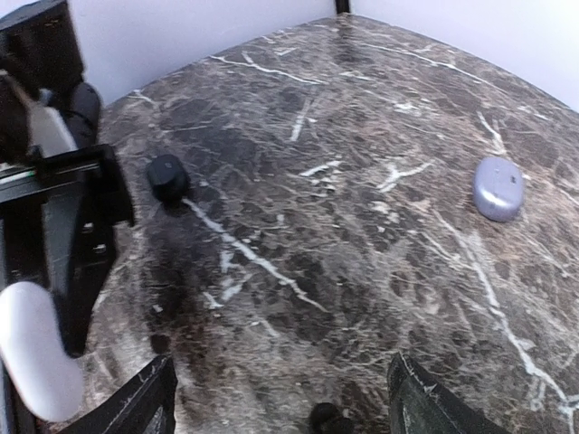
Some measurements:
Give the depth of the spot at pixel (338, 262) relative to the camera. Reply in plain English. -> The camera is 8.7 inches from the spot at pixel (338, 262).
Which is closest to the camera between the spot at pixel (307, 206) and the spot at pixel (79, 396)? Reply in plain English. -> The nearer one is the spot at pixel (79, 396).
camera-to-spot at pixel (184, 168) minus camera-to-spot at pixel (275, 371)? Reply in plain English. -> 4.6 inches more distance.
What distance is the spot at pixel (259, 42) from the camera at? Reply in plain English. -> Estimated at 21.7 inches.
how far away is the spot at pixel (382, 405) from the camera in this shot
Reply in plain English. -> 6.0 inches, roughly.
